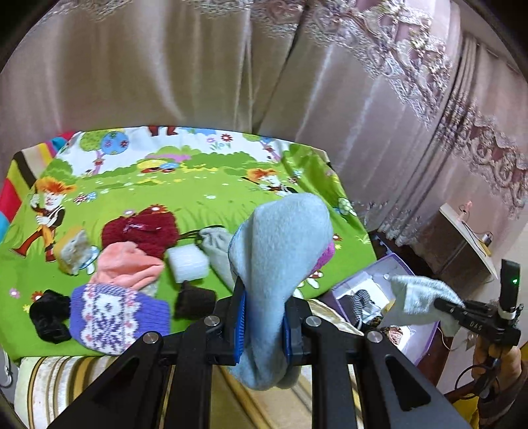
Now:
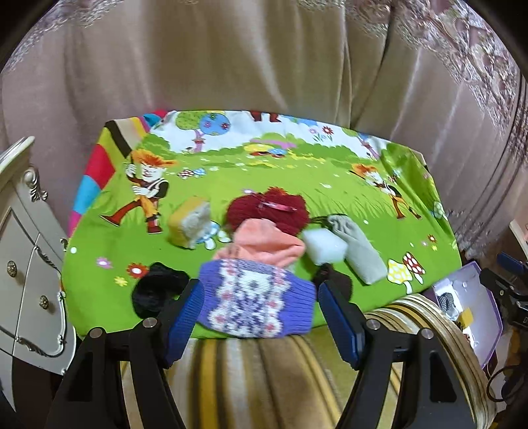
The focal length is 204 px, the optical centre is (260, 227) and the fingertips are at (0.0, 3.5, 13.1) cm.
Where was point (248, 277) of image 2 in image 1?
[103, 300]
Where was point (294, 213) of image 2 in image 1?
[160, 231]
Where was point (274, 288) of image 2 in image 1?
[125, 310]
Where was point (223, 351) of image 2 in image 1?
[92, 368]
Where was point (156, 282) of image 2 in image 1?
[44, 308]
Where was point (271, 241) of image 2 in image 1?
[128, 263]
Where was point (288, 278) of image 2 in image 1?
[138, 299]
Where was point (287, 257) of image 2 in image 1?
[144, 278]
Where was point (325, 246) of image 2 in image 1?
[180, 264]
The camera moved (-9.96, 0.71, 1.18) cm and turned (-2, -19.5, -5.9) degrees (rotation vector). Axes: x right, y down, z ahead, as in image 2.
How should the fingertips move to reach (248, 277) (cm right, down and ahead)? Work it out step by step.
In image 1: (103, 300)
Lens distortion: too large to triangulate
Depth ≈ 20.0 cm
Right of the camera = (x − centre x) × depth / focal length = (248 − 260) × 20.0 / 204 = -1.2 cm
Down from the camera = (y − centre y) × depth / focal length = (277 − 227) × 20.0 / 204 = 4.9 cm
Offset = (right, down, depth) − fingertips = (-1.2, 4.9, 20.0) − (0.0, 3.5, 13.1) = (-1.2, 1.4, 6.9) cm
Between the fingers? no
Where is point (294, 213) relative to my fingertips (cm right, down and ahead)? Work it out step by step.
In image 1: (160, 231)
Lens distortion: too large to triangulate
Depth ≈ 30.4 cm
Right of the camera ≈ 5.3 cm
Down from the camera ≈ -2.2 cm
Offset = (right, down, depth) − fingertips = (5.3, -2.2, 30.4) − (0.0, 3.5, 13.1) = (5.3, -5.7, 17.3) cm
Between the fingers? no
